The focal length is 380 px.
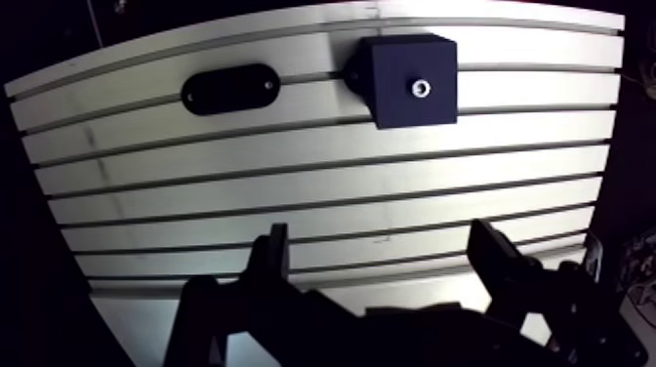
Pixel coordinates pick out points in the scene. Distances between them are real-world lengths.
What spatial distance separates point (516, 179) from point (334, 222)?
0.783 feet

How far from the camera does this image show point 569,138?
1.289 ft

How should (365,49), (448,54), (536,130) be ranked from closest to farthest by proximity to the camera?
(448,54), (365,49), (536,130)

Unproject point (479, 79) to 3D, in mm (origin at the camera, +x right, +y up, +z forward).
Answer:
(179, 116, 364)

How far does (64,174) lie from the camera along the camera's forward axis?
1.376 feet

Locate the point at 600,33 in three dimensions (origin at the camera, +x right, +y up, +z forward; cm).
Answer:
(35.0, 18.7, 32.8)

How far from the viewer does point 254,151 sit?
407 millimetres

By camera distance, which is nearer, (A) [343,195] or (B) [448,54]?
(B) [448,54]

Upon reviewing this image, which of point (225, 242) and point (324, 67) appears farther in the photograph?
point (225, 242)

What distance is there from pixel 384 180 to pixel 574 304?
1.057ft

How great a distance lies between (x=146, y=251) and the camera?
481mm

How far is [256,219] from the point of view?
0.451 metres

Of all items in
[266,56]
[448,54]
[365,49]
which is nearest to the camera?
[448,54]

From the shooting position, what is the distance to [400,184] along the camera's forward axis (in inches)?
16.83

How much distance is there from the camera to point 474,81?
0.365 metres

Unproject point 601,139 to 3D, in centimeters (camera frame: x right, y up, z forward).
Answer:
(39.3, 6.6, 39.7)

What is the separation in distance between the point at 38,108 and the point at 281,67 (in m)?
0.318

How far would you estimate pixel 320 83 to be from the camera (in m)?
0.371

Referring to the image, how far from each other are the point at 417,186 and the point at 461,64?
150 mm

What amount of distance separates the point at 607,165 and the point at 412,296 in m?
1.680

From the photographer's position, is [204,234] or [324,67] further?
[204,234]

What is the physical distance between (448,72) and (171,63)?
0.273 m

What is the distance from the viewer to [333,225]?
455 mm
